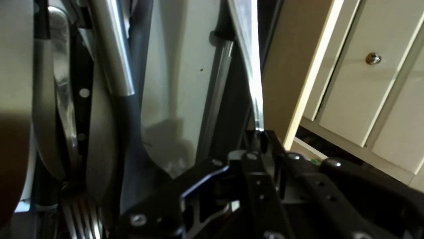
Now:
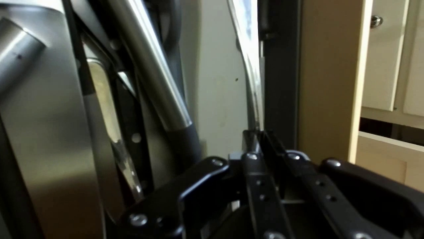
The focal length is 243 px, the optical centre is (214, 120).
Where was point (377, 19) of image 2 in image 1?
[376, 57]
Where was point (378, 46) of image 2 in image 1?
[369, 83]
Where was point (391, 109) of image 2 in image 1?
[361, 145]
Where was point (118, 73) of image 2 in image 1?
[79, 28]
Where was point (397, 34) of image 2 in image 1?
[390, 77]
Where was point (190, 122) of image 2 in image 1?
[132, 93]
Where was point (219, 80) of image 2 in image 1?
[183, 65]
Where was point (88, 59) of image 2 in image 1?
[52, 8]
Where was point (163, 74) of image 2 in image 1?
[117, 42]
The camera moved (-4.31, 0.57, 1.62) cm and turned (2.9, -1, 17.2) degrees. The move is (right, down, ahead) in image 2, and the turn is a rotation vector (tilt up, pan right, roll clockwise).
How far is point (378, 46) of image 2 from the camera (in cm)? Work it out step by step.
In image 1: (369, 83)
Lens distortion: small
With the camera's turn undone = (369, 83) rotated by (-2.9, 1, -17.2) degrees = (357, 50)
Shift in x = 357 − 378 = -21 px
Pixels from centre = 357 − 214 = 143 px
Depth = (focal length × move right − pixels from centre × move ahead) / shift = (243 × (-4.31) − 143 × 1.62) / (-21) = (-1047.33 − 231.66) / (-21) = -1278.99 / (-21) = 60.9 cm
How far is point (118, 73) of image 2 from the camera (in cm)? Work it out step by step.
In image 1: (79, 28)
Lens distortion: small
With the camera's turn undone = (79, 28) rotated by (-2.9, 1, -17.2) degrees = (67, 85)
Shift in x = 67 − 118 = -51 px
Pixels from centre = 67 − 214 = -147 px
Depth = (focal length × move right − pixels from centre × move ahead) / shift = (243 × (-4.31) − (-147) × 1.62) / (-51) = (-1047.33 − (-238.14)) / (-51) = -809.19 / (-51) = 15.9 cm
